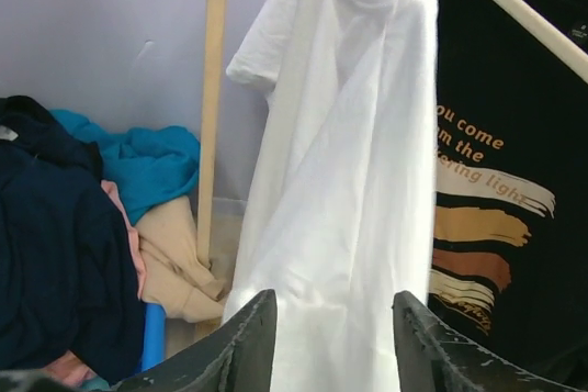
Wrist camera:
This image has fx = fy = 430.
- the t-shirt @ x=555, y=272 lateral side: right
